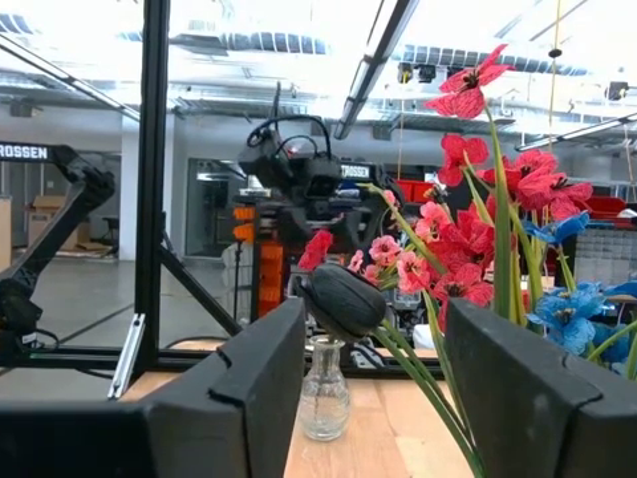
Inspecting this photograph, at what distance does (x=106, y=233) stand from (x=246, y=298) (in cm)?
365.3

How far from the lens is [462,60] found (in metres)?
3.734

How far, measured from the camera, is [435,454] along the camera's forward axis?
0.556 meters

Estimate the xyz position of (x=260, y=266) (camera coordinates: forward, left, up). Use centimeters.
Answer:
(258.0, 34.1, -16.2)

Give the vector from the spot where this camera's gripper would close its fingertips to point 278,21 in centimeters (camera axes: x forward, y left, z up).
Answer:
(343.6, 34.4, 180.5)

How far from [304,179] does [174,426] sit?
59.5cm

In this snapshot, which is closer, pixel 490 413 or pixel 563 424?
pixel 563 424

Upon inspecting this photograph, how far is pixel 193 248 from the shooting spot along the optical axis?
5.125 m

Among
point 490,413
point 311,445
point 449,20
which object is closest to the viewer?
point 490,413

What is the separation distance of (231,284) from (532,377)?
2660 mm

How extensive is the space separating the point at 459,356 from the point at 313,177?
53.5 cm

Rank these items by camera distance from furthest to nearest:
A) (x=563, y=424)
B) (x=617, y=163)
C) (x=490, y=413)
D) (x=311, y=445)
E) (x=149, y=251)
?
(x=617, y=163)
(x=149, y=251)
(x=311, y=445)
(x=490, y=413)
(x=563, y=424)

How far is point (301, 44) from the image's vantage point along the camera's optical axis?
3.620 m

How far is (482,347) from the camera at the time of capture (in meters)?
0.082

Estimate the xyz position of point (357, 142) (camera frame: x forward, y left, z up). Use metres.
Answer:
(5.229, -0.480, 1.169)

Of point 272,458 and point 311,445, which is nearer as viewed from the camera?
point 272,458

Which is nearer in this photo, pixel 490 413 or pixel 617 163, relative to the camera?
pixel 490 413

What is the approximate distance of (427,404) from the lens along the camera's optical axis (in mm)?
707

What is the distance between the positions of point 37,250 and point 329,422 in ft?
2.033

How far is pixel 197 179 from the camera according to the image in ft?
16.993

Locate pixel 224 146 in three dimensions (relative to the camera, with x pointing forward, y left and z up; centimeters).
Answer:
(525.3, 112.8, 111.7)

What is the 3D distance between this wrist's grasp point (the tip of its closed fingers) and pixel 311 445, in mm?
523

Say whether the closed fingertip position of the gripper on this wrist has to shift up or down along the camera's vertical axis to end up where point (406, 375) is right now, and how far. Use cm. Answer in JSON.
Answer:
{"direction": "down", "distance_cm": 24.3}

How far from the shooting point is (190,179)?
203.83 inches

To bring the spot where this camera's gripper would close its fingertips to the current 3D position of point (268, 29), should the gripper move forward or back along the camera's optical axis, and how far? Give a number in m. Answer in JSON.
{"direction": "forward", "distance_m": 3.455}

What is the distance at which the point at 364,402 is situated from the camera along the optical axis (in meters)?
0.703

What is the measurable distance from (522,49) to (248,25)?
2351mm
